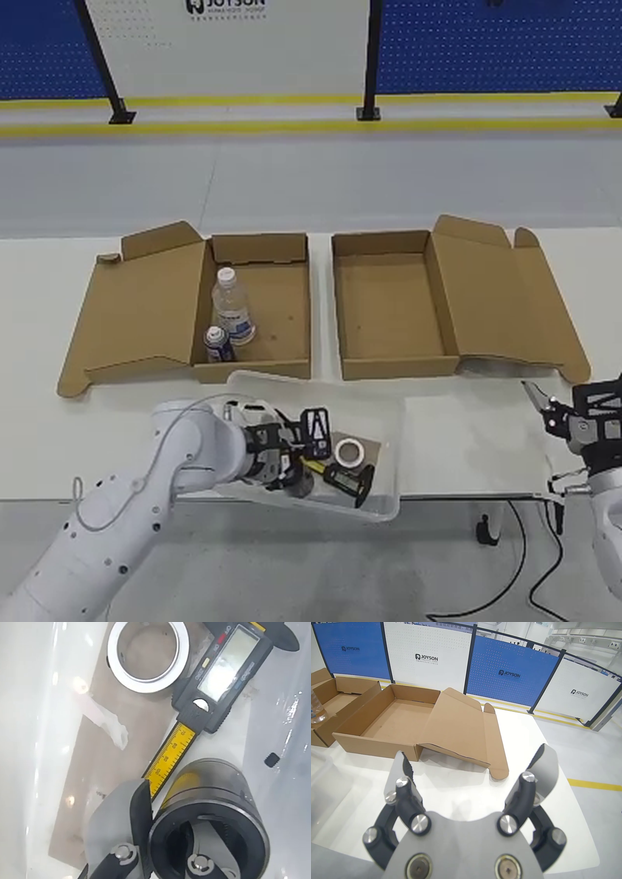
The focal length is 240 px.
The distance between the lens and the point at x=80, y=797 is 178 millimeters.
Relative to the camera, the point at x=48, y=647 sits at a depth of 181 millimeters.
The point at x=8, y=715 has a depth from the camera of 189 millimeters.
